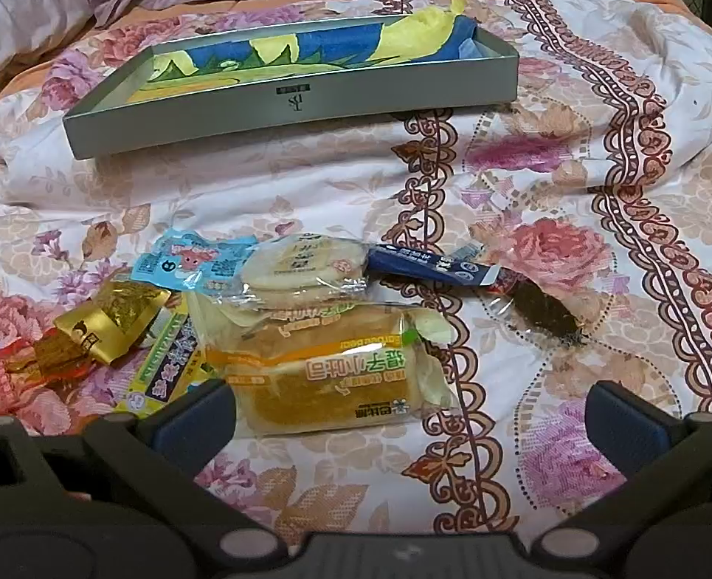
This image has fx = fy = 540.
what is distance of the spot at (252, 66) to the camera
about 21.3 in
what is distance of the spot at (690, 70) to the camera
about 15.0 in
what is distance of the spot at (474, 490) to the camera
about 9.9 in
